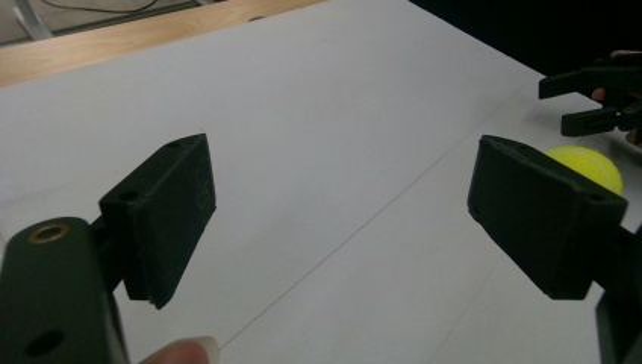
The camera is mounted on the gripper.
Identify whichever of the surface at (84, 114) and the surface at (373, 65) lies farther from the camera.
The surface at (373, 65).
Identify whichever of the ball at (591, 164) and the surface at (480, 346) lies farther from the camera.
The ball at (591, 164).
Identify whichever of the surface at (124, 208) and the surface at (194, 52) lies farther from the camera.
The surface at (194, 52).
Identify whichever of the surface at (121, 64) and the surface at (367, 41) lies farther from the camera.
The surface at (367, 41).
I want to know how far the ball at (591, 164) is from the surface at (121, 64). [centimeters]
About 43.6 centimeters.
